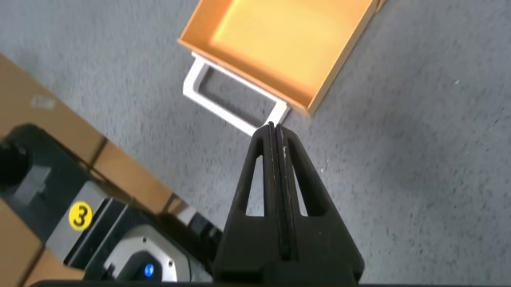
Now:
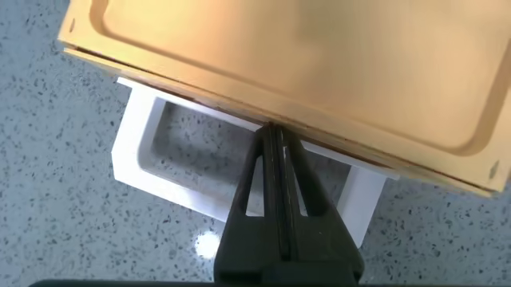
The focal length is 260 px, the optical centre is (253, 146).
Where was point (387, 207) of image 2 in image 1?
[363, 32]
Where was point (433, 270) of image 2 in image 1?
[380, 66]
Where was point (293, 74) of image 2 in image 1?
out of view
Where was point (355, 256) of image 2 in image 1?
on the gripper
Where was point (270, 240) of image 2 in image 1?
on the gripper
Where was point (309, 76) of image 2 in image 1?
out of view
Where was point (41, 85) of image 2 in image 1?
out of view
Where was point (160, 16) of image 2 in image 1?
out of view
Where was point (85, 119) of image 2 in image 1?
out of view
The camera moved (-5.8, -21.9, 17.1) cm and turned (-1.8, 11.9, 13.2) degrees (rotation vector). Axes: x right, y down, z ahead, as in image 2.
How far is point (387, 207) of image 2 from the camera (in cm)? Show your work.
Same point in image 1: (363, 32)
Lens distortion: small
With the camera's turn undone = (363, 32) rotated by (1.8, -11.9, -13.2) degrees = (277, 13)
Disparity in y = 13 - 207 = -194 px
Pixels from centre = 13 - 146 = -133 px
Depth = (focal length * move down - pixels from centre * move ahead) / disparity = (260 * (-21.9) - (-133) * 17.1) / (-194) = (-5694 - (-2274.3)) / (-194) = -3419.7 / (-194) = 17.6 cm
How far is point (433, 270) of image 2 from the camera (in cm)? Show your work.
Same point in image 1: (380, 66)
Lens distortion: small
With the camera's turn undone = (380, 66) rotated by (1.8, -11.9, -13.2) degrees = (299, 43)
Disparity in y = 43 - 270 = -227 px
Pixels from centre = 43 - 146 = -103 px
Depth = (focal length * move down - pixels from centre * move ahead) / disparity = (260 * (-21.9) - (-103) * 17.1) / (-227) = (-5694 - (-1761.3)) / (-227) = -3932.7 / (-227) = 17.3 cm
